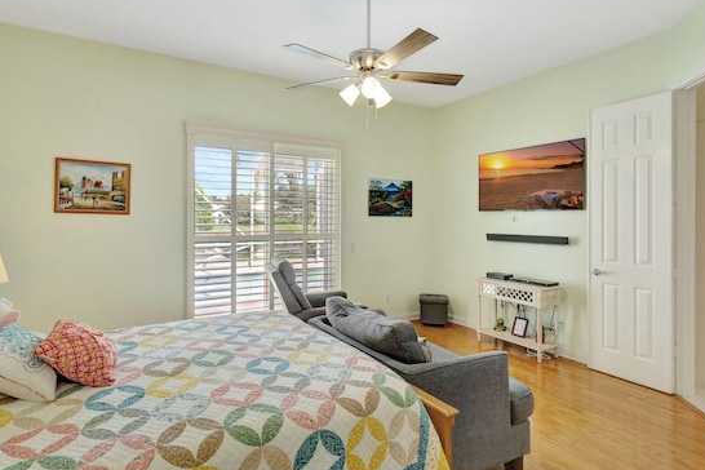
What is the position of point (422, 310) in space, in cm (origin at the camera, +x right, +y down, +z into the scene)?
(92, 100, 525)

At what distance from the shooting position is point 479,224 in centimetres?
501

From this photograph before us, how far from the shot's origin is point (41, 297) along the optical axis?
10.5 feet

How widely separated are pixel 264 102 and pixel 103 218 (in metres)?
2.03

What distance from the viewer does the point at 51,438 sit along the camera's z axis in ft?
3.94

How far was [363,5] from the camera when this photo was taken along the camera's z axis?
2825 millimetres

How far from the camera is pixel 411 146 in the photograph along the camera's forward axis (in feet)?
17.6

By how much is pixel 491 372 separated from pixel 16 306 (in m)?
3.72

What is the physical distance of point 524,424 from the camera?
226 centimetres

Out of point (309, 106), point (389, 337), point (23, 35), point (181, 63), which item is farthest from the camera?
point (309, 106)

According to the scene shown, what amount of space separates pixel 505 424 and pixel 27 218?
12.7 feet

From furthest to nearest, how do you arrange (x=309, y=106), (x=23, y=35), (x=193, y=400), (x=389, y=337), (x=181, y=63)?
(x=309, y=106)
(x=181, y=63)
(x=23, y=35)
(x=389, y=337)
(x=193, y=400)

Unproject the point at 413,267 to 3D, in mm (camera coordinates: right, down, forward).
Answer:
(842, 451, 5470)

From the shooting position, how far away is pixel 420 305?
537 centimetres

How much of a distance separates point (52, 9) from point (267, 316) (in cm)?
289

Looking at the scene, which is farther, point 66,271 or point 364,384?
point 66,271

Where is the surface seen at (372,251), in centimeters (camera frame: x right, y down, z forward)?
(25, 20, 508)

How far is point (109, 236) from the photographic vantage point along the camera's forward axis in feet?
11.4

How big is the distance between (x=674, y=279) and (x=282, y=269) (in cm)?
328

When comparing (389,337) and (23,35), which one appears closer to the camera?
(389,337)

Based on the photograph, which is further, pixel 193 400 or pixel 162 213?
pixel 162 213

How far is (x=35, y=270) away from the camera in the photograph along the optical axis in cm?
318

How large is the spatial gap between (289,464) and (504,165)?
165 inches
